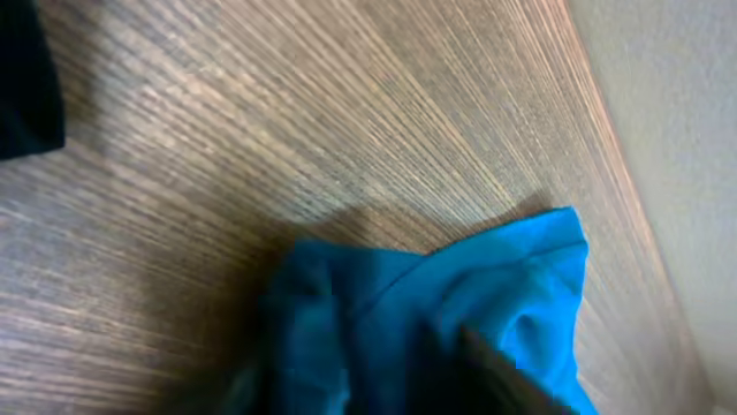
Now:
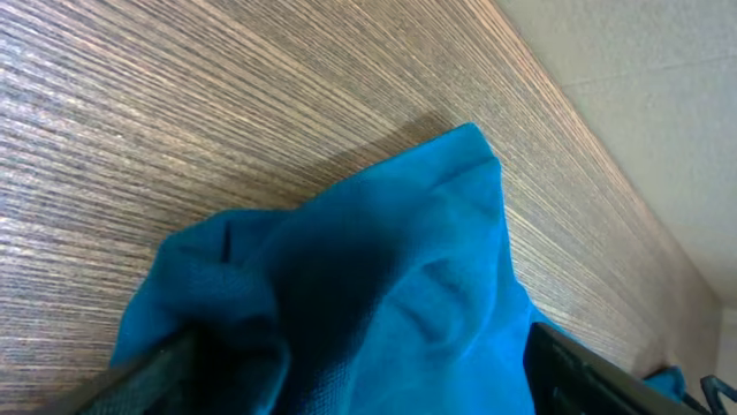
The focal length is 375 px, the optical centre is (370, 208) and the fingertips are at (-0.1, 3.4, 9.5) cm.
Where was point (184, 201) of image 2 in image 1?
[364, 240]
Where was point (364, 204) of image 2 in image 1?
[476, 262]
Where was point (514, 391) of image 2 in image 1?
out of view
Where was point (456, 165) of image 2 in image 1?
[553, 242]
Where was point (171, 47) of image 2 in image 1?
[386, 114]
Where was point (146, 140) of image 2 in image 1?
[354, 187]
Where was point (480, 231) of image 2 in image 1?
[562, 301]
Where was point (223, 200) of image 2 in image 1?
[388, 243]
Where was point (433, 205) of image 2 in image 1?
[527, 272]
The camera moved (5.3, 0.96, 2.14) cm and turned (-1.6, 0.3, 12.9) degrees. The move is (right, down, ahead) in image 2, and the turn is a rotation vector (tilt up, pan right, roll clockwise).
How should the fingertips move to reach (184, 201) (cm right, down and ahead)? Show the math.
In image 1: (364, 240)
Lens distortion: small
Corrected for the turn = (364, 240) rotated by (1.6, -0.3, -12.9) degrees = (368, 230)
Disparity in x = 368 - 184 = 184 px
Pixels from centre = 368 - 370 = -2 px
Depth = (focal length * move right - pixels from centre * move ahead) / disparity = (375 * 5.3 - (-2) * 2.14) / 184 = (1987.5 - (-4.28)) / 184 = 1991.78 / 184 = 10.8 cm
Right of the camera = (x - centre x) * depth / focal length = (184 - 370) * 10.8 / 375 = -5.4 cm
Down from the camera = (y - centre y) * depth / focal length = (201 - 208) * 10.8 / 375 = -0.2 cm
Offset = (right, down, depth) - fingertips = (-5.4, -0.2, 10.8) - (-0.1, 3.4, 9.5) = (-5.3, -3.6, 1.3) cm
Between the fingers? no
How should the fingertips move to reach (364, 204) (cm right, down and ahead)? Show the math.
In image 1: (476, 262)
Lens distortion: small
Corrected for the turn = (476, 262) rotated by (1.6, -0.3, -12.9) degrees = (482, 227)
Disparity in x = 482 - 364 = 118 px
Pixels from centre = 482 - 370 = 112 px
Depth = (focal length * move right - pixels from centre * move ahead) / disparity = (375 * 5.3 - 112 * 2.14) / 118 = (1987.5 - 239.68) / 118 = 1747.82 / 118 = 14.8 cm
Right of the camera = (x - centre x) * depth / focal length = (364 - 370) * 14.8 / 375 = -0.2 cm
Down from the camera = (y - centre y) * depth / focal length = (204 - 208) * 14.8 / 375 = -0.2 cm
Offset = (right, down, depth) - fingertips = (-0.2, -0.2, 14.8) - (-0.1, 3.4, 9.5) = (-0.1, -3.6, 5.3) cm
Between the fingers? no
